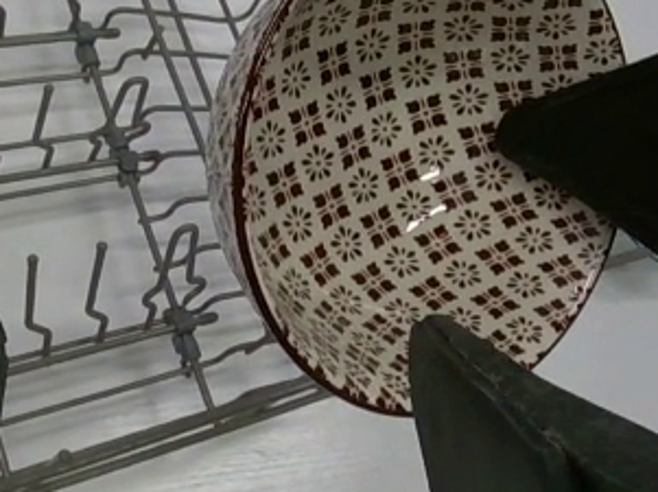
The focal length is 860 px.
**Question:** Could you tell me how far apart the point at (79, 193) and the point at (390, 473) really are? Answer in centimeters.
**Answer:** Roughly 25.1 cm.

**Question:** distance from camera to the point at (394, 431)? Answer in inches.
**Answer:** Roughly 21.3 in.

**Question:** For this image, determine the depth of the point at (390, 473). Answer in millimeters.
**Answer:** Roughly 530 mm.

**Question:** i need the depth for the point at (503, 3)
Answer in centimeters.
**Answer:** Roughly 21.6 cm.

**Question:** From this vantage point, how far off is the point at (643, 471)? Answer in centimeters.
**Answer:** Roughly 8.3 cm.

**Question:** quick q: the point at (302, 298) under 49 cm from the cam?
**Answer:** Yes.

